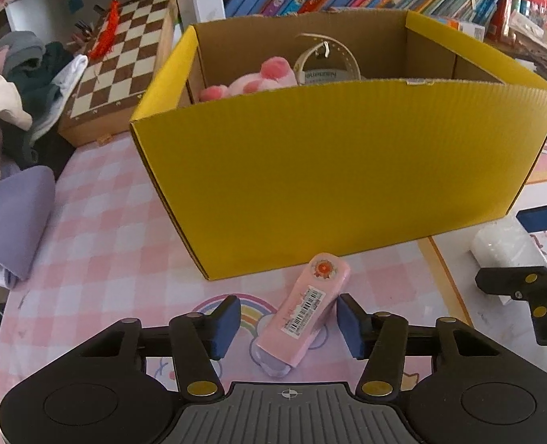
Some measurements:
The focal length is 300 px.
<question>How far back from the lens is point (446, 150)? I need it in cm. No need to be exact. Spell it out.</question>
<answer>thirteen centimetres</answer>
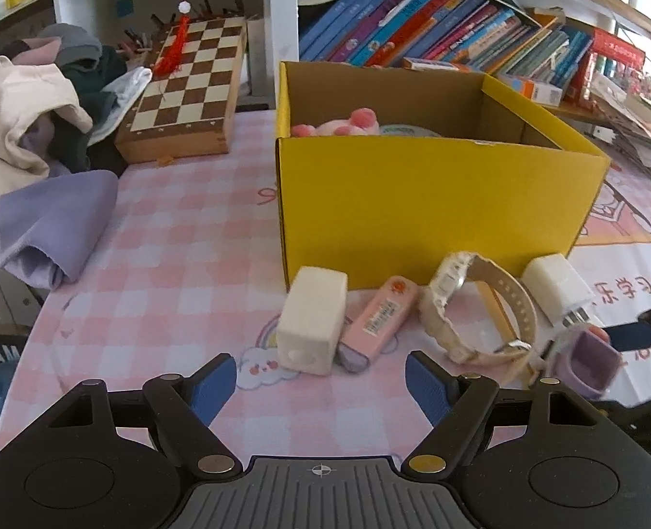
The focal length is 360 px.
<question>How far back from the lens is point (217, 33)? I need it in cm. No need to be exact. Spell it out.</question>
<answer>forty-six centimetres</answer>
